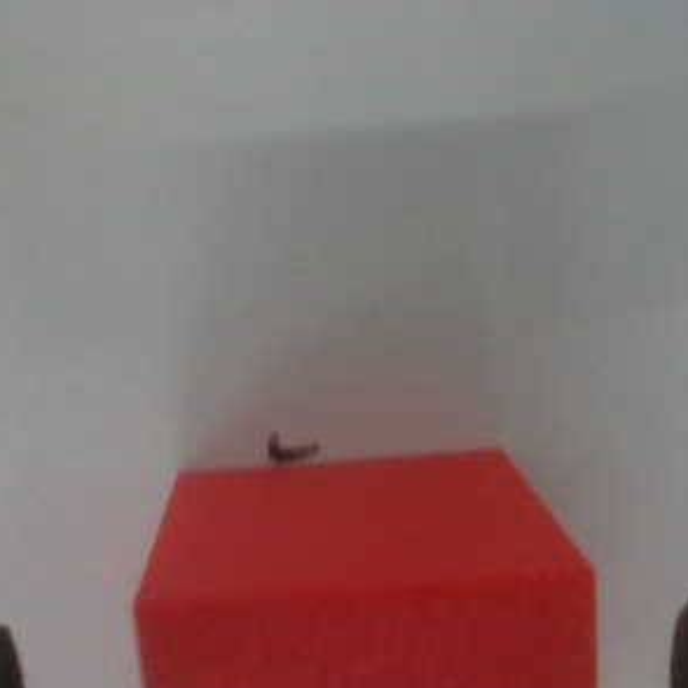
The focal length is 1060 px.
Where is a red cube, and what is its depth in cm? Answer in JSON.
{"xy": [366, 644], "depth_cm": 11.1}
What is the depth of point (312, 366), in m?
0.148
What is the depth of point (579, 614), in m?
0.116
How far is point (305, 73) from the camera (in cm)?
13.9
